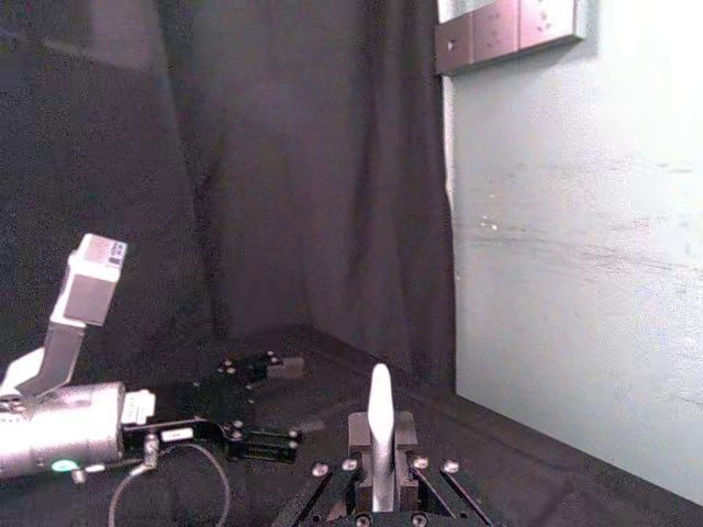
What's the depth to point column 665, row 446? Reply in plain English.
It's 25.9 inches away.

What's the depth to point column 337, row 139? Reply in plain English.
It's 32.5 inches away.

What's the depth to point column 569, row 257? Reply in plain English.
It's 28.6 inches away.

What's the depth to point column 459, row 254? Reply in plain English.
It's 35.8 inches away.

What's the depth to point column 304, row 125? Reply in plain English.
It's 31.5 inches away.

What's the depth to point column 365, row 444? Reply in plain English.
It's 5.5 inches away.

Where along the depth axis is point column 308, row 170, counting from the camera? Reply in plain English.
Around 32.4 inches.

